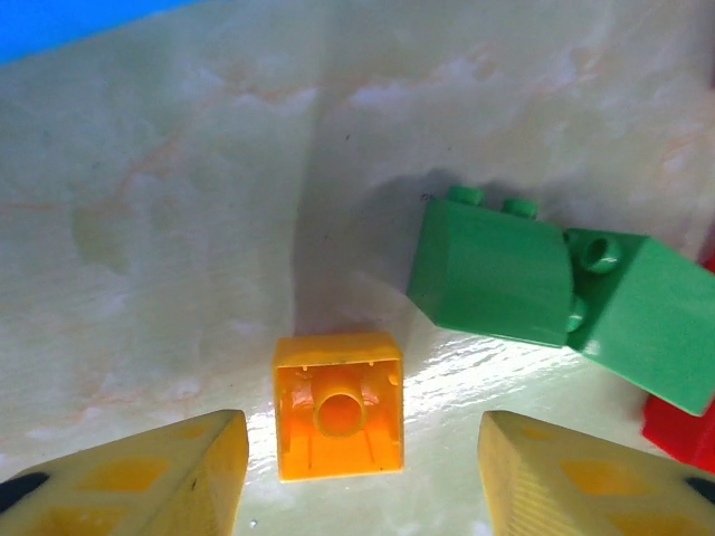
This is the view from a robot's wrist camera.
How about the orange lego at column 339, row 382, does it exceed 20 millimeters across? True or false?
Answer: true
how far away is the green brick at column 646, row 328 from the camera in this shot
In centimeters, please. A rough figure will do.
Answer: 10 centimeters
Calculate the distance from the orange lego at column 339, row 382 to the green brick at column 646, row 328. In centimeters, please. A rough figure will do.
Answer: 7 centimeters
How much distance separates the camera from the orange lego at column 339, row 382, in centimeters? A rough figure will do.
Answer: 11 centimeters
